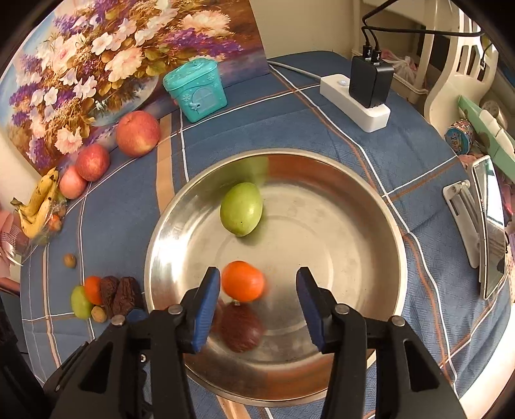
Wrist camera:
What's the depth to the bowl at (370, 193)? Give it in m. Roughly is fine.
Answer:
0.15
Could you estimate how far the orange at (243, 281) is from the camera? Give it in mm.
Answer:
147
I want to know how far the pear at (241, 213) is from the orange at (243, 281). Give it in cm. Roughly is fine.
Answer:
6
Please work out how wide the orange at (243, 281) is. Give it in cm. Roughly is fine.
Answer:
4
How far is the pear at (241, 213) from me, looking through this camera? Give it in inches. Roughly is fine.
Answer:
7
